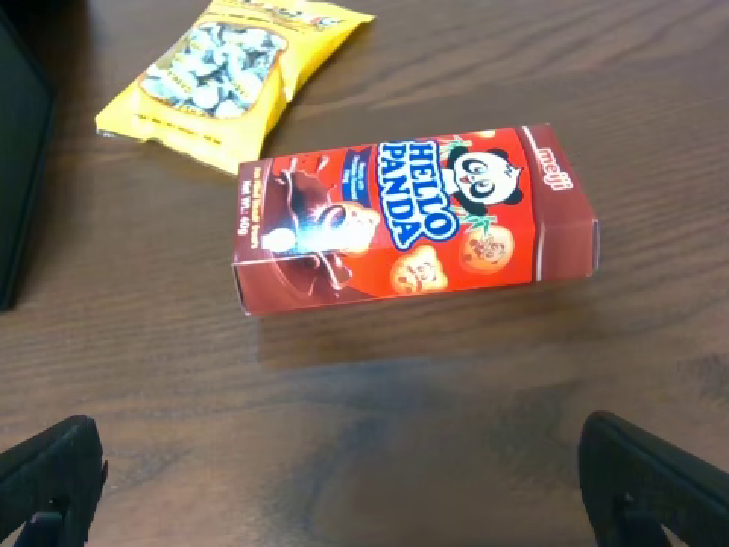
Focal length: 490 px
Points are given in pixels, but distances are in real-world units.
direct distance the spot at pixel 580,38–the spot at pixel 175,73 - 25.0 cm
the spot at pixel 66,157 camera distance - 29.2 cm
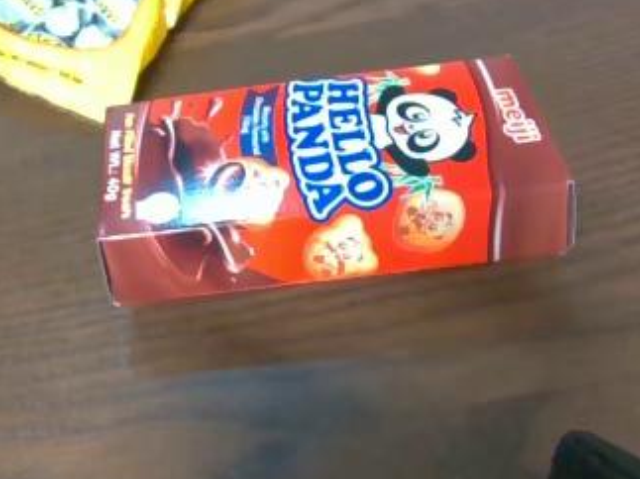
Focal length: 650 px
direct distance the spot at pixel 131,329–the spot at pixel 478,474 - 11.7 cm
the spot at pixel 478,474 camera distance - 18.9 cm
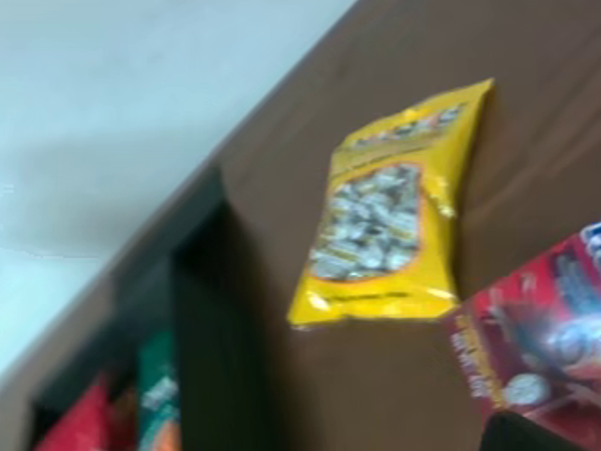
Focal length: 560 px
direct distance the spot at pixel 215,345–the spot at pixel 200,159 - 35.1 cm
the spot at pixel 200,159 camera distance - 66.3 cm
